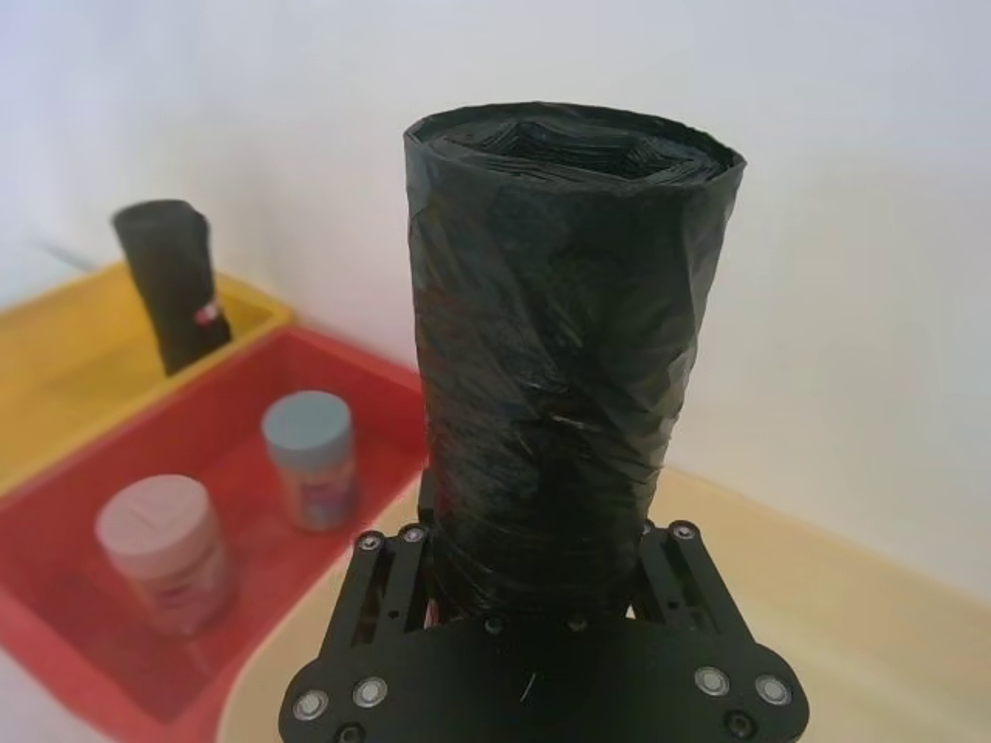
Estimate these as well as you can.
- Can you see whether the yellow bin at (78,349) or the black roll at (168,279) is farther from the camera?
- The yellow bin is the farther one.
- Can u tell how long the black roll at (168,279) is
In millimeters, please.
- 105 millimeters, roughly.
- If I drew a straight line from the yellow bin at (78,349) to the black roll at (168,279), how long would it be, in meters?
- Estimated: 0.176 meters.
